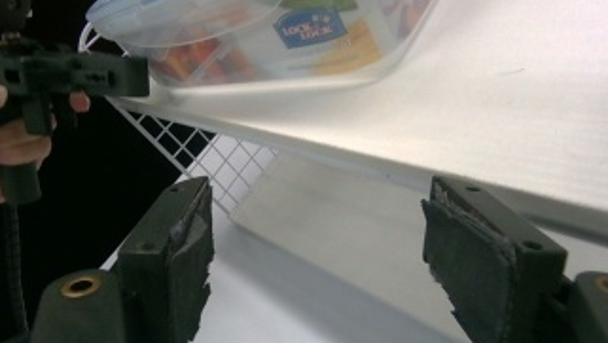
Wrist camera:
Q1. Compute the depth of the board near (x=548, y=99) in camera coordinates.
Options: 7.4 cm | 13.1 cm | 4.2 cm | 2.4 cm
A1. 13.1 cm

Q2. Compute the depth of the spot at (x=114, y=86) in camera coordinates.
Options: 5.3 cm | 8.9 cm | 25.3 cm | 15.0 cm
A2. 25.3 cm

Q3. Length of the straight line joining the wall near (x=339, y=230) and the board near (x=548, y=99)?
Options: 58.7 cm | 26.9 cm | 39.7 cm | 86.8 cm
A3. 26.9 cm

